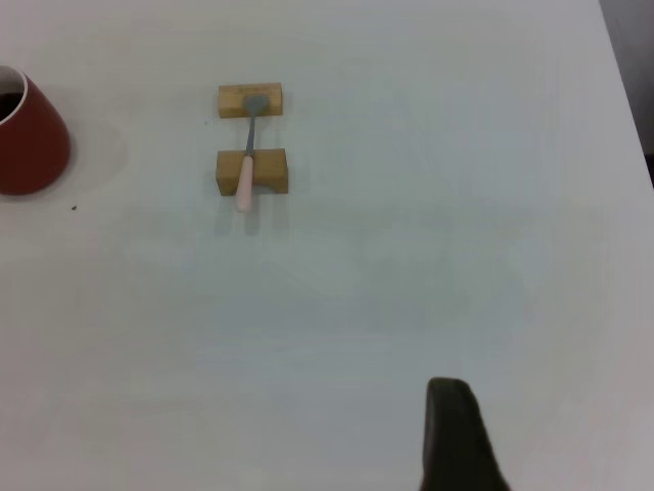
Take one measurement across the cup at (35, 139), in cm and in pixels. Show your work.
Real size: about 9.4 cm
Edge pixels: (35, 84), (35, 192)
Apparent size = 192 - 84 = 108 px
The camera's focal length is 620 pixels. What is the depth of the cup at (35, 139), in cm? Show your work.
Distance = focal length * real size / apparent size = 620 * 9.4 / 108 = 54.0 cm
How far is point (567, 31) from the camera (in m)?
0.654
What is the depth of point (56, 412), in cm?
46.5
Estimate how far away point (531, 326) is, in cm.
49.3
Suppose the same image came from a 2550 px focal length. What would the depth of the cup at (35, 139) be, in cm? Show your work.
Distance = focal length * real size / apparent size = 2550 * 9.4 / 108 = 221.9 cm
